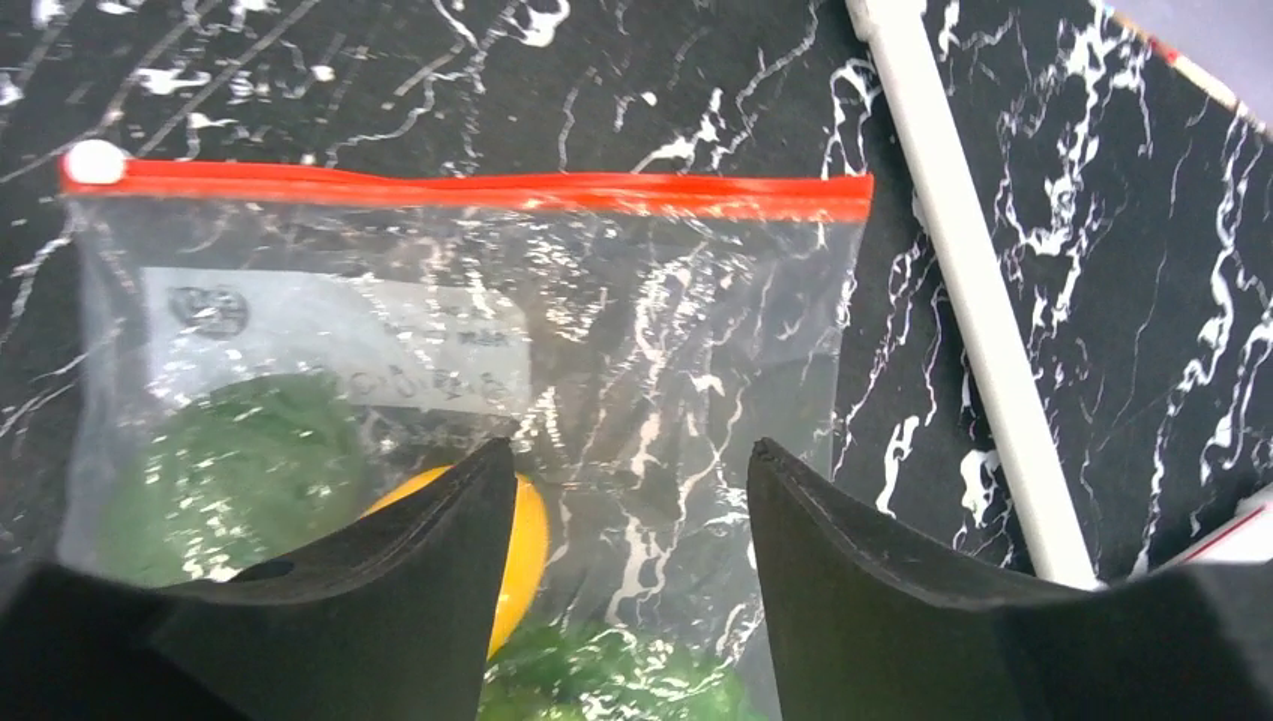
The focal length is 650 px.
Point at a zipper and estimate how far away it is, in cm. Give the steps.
Position in the image: (700, 196)
Edge pixels: (61, 181), (869, 199)
Span in pixels = sqrt((869 - 61)**2 + (199 - 181)**2) = 808 px
Physical span ~ 33.6 cm
Distance from the camera = focal length * physical span / span in pixels = 650 * 33.6 / 808 = 27.0 cm
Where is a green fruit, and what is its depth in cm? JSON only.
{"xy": [240, 487], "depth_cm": 24.2}
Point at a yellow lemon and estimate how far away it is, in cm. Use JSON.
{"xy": [527, 539], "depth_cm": 22.5}
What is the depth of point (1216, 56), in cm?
39.2
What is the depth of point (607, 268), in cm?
28.6
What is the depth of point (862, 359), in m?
0.32
